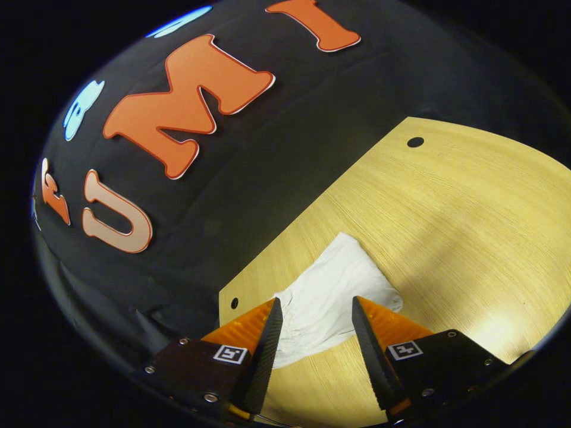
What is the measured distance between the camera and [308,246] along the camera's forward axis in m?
0.489

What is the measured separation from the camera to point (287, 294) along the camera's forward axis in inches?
15.89

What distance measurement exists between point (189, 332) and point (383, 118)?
121.7 cm

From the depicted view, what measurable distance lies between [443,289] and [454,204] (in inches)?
6.96

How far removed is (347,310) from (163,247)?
553 mm

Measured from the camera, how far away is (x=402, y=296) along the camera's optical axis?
237mm

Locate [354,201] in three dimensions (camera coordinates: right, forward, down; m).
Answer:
(0.175, 0.456, -0.036)

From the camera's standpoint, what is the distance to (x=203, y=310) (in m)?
0.673

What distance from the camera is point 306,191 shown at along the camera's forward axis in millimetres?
546

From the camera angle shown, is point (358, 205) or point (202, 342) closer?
point (202, 342)

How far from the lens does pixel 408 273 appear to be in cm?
25.0

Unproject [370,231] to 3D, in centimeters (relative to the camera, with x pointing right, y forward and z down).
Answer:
(17.8, 36.8, 4.2)

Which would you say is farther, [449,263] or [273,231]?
[273,231]

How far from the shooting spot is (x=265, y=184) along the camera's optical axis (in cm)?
49.2

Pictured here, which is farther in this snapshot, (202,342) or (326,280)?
(326,280)

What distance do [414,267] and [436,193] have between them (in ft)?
0.585

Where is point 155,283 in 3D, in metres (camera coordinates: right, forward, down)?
(-0.524, 0.570, 0.296)

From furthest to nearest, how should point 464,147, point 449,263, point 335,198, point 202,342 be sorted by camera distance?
point 335,198 → point 464,147 → point 449,263 → point 202,342

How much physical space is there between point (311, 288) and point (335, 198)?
0.951 ft

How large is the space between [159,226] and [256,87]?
0.479 meters

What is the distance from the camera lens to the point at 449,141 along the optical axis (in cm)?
31.5

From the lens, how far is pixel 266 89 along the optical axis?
1.095 feet

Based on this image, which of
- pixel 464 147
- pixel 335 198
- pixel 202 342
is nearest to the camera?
pixel 202 342
